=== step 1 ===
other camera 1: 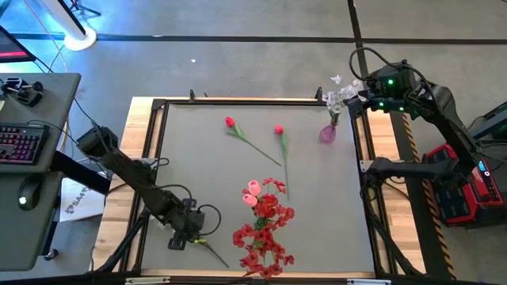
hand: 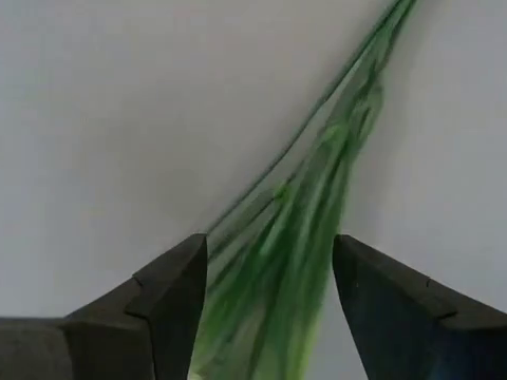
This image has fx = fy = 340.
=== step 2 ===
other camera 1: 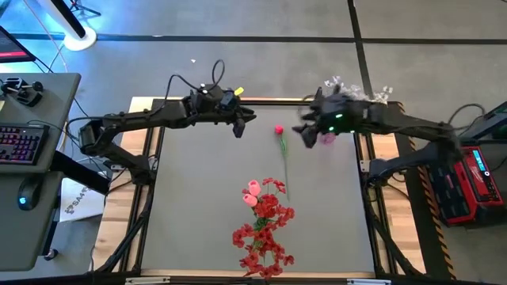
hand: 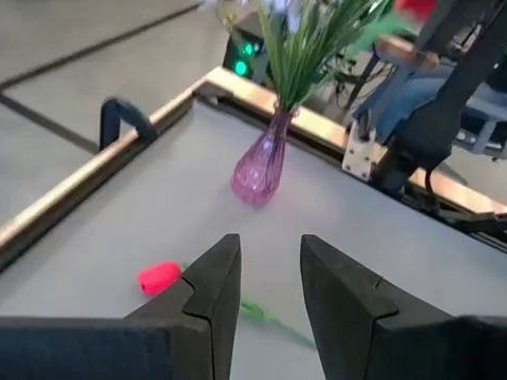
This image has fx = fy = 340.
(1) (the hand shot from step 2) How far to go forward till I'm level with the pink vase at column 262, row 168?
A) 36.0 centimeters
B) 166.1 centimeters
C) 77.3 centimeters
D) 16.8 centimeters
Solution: A)
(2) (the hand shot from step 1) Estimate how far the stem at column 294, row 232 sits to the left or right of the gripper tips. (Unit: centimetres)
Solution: right 1.0 centimeters
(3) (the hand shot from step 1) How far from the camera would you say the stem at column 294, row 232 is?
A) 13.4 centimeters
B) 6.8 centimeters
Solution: A)
